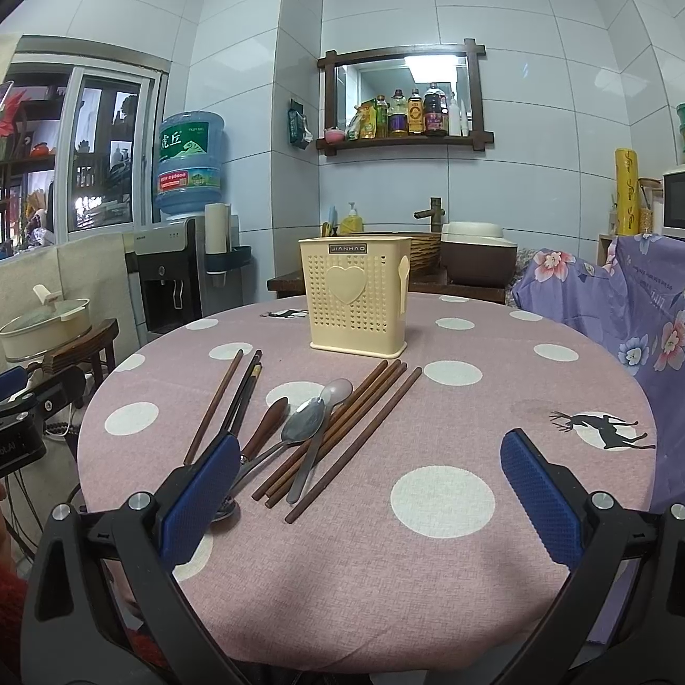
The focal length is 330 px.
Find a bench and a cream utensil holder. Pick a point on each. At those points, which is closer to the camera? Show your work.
Bench: at (475, 575), depth ≈ 13.8 cm
Cream utensil holder: at (356, 295), depth ≈ 41.4 cm
Comparison: 13.8 < 41.4
Closer to the camera: bench
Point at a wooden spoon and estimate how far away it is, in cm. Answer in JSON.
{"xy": [269, 422], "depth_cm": 27.2}
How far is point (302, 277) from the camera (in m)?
1.12
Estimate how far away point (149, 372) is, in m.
0.39
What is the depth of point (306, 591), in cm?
13.2
